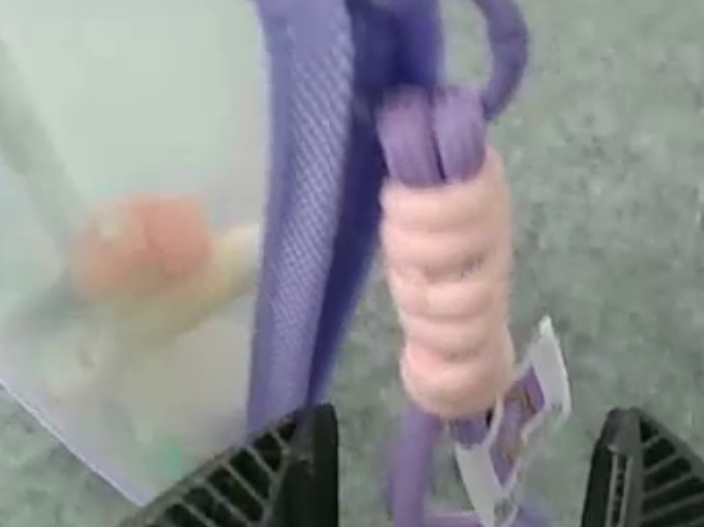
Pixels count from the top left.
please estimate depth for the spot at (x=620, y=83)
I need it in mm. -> 326 mm, roughly.
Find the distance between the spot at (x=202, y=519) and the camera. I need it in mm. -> Roughly 102 mm from the viewpoint.
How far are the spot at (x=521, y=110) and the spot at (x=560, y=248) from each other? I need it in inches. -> Roughly 2.5 in in a straight line.
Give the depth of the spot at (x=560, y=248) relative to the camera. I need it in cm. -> Approximately 28.6 cm.
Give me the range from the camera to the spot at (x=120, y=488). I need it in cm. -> Depth: 25.8 cm.
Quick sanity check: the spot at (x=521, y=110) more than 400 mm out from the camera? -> no
